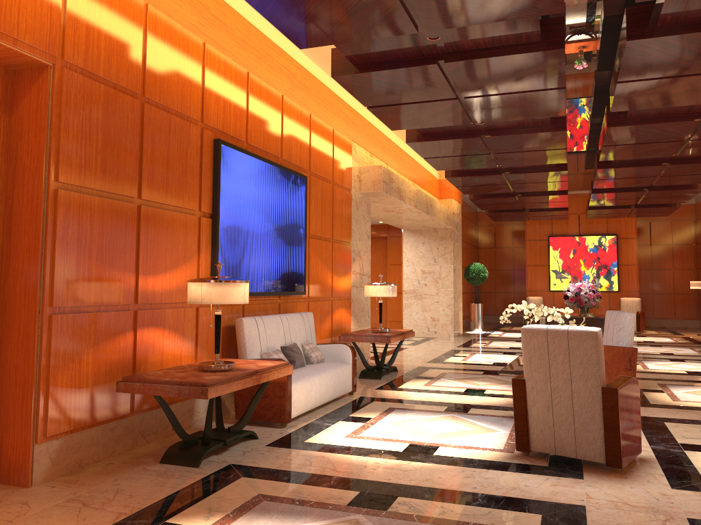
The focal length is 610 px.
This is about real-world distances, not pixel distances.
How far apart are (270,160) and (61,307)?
10.1 feet

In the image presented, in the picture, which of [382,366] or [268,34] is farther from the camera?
[382,366]

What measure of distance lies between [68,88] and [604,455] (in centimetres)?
430

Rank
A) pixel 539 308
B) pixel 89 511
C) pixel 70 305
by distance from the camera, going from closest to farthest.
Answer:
pixel 89 511 < pixel 70 305 < pixel 539 308

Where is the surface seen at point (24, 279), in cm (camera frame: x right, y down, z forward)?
(-204, 26, 381)

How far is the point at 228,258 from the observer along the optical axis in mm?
5688

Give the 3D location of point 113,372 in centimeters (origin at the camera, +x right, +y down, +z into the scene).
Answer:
(-168, 96, 431)

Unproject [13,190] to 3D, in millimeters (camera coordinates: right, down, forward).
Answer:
(-2168, -308, 3900)

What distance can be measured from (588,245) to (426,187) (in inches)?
282

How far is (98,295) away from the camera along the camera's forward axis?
13.7 ft

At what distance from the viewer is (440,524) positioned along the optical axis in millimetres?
3138

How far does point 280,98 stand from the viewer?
692 centimetres

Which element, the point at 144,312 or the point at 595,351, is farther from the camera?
the point at 144,312

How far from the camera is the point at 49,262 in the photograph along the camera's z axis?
3823mm

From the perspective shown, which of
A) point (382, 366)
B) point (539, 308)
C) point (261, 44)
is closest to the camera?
point (539, 308)

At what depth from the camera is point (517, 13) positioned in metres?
4.55

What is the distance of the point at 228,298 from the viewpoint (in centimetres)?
435

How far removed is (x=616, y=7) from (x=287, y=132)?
3782mm

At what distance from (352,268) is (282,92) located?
10.4 feet

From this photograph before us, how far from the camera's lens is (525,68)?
569cm

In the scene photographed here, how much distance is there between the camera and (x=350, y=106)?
9267 millimetres

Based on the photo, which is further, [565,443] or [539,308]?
[539,308]

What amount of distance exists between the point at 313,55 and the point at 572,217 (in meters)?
13.4
